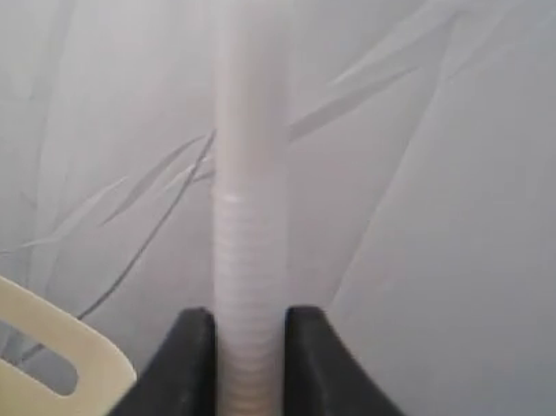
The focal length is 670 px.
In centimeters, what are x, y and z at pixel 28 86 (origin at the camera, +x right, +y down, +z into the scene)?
(-22.1, -10.7, 58.7)

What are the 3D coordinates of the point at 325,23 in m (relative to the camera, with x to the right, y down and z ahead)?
(0.033, -0.128, 0.466)

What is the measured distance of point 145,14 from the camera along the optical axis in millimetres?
516

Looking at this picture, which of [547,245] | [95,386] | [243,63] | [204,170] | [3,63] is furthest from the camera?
[3,63]

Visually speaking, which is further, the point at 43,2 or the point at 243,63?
the point at 43,2

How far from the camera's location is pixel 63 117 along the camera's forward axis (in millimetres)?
579

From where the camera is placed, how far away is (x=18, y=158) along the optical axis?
2.016 ft

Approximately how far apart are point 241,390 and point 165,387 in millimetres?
24

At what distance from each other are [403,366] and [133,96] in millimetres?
299

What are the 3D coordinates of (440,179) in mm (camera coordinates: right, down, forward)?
(111, -20, 469)

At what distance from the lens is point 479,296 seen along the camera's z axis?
0.484 metres

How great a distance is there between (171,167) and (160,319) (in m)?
0.142

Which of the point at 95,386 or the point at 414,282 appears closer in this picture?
the point at 95,386

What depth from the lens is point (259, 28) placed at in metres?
0.095

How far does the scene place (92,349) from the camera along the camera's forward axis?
405 mm

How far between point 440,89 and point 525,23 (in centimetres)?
6.4

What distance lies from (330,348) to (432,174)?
38.6cm

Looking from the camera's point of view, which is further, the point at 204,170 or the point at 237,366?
the point at 204,170

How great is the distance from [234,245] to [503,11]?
1.234ft

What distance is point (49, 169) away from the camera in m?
0.601

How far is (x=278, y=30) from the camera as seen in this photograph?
9.6cm

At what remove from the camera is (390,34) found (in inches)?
17.81

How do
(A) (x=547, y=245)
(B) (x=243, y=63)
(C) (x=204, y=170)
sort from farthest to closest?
(C) (x=204, y=170)
(A) (x=547, y=245)
(B) (x=243, y=63)
